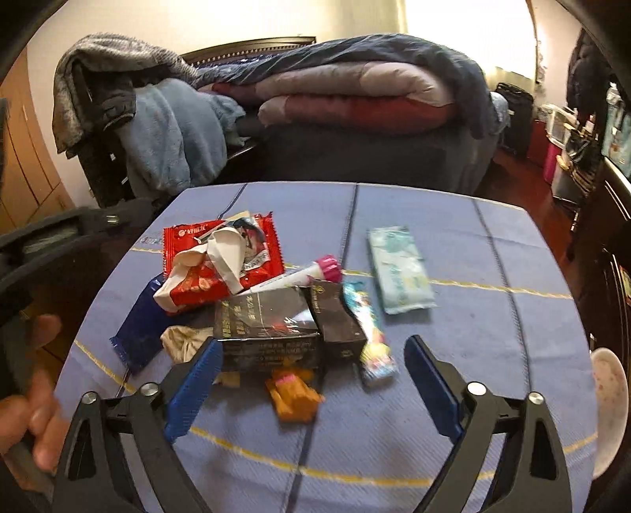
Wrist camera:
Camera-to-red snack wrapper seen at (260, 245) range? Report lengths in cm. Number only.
20.1
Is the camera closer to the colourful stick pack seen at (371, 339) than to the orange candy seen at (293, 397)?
no
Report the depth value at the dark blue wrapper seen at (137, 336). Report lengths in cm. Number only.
17.1
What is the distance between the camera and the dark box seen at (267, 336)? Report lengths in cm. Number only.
13.2
